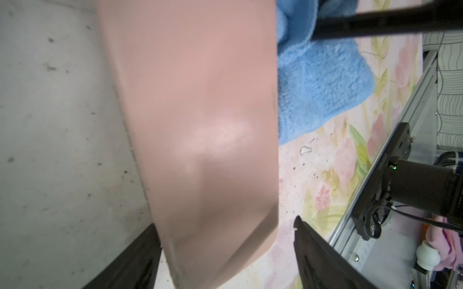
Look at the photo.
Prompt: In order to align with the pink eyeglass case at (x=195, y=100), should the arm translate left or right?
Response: left

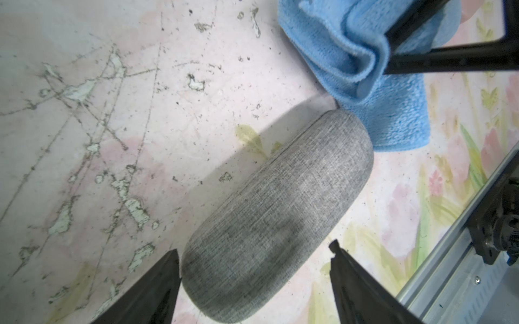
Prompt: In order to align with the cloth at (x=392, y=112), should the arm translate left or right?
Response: right

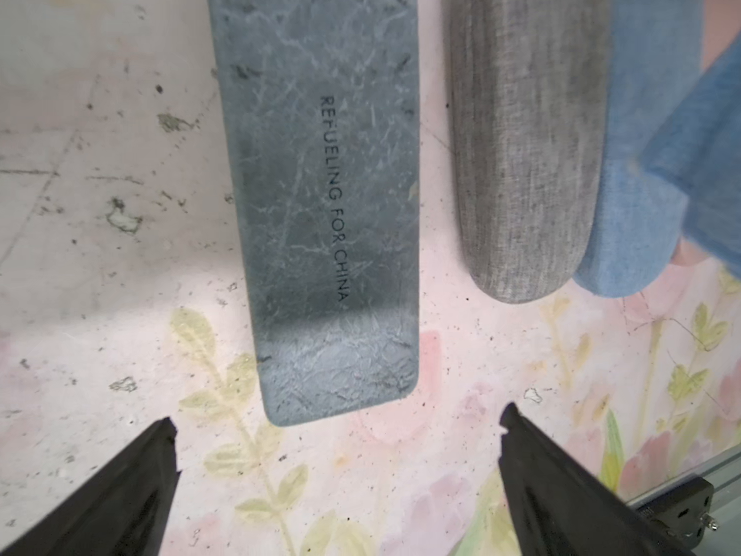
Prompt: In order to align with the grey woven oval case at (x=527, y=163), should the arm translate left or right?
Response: right

